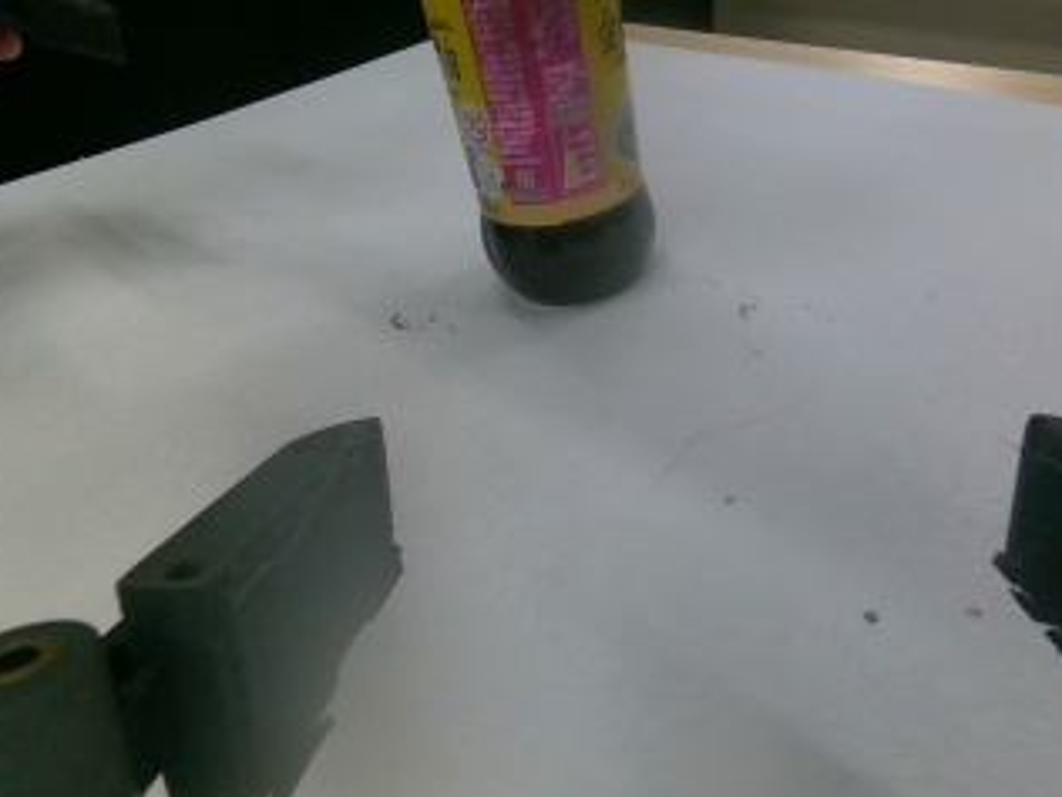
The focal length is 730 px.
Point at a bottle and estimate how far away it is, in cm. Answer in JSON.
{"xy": [529, 52], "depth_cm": 21.1}
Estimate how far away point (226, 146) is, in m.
0.468
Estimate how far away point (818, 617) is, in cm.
16.2
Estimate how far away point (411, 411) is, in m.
0.236
